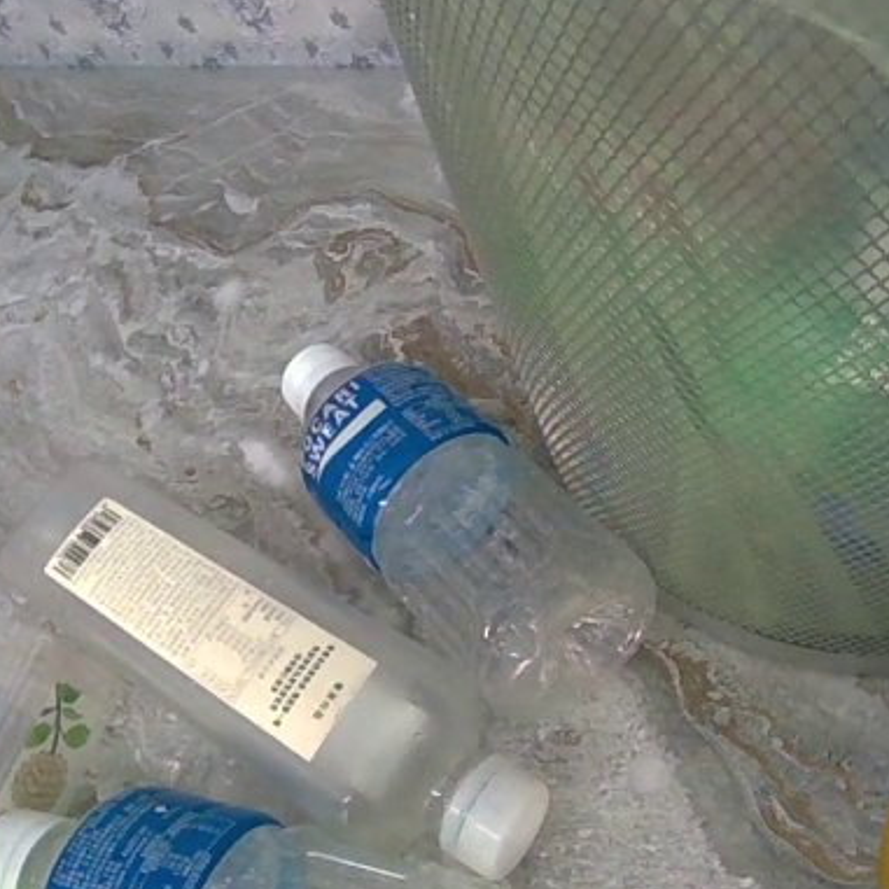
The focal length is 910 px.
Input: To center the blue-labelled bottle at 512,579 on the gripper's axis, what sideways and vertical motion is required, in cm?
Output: Right by 2.5 cm and down by 6.4 cm
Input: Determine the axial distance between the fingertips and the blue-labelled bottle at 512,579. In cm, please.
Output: 15.9 cm
